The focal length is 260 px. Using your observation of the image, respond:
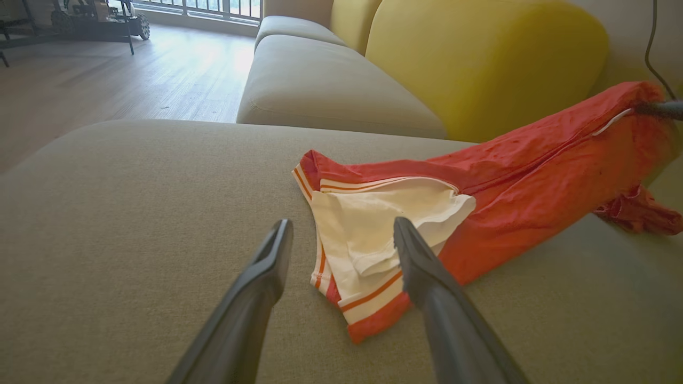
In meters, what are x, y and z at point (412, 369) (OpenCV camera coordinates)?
(0.050, 0.117, 0.180)

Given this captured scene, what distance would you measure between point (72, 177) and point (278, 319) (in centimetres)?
27.2

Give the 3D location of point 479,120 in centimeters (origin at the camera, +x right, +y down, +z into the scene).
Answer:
(38.0, -23.0, 71.5)

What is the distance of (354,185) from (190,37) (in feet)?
10.823

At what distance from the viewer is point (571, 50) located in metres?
0.600

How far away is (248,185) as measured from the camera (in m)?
0.285

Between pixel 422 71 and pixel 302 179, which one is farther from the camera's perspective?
pixel 422 71

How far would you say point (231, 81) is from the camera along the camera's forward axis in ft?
5.652

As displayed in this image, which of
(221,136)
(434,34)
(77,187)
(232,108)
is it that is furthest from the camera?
(232,108)

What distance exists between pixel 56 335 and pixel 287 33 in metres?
1.768

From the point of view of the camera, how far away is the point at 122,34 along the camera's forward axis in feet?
6.731

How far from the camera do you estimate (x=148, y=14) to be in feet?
9.332

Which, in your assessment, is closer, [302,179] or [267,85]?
[302,179]

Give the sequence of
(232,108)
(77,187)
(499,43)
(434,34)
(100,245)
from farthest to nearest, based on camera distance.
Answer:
(232,108) > (434,34) > (499,43) > (77,187) > (100,245)

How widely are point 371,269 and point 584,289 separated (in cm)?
24.0

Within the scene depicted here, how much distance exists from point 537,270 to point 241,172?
34.1 centimetres

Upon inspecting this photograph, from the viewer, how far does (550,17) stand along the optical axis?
572 mm

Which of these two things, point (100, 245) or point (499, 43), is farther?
point (499, 43)

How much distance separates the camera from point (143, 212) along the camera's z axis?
234 mm

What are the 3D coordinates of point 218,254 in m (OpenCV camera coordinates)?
(-0.101, 0.042, 0.213)

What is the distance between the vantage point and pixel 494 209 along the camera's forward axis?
0.268 metres

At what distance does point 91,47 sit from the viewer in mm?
1832

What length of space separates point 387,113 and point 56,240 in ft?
2.163
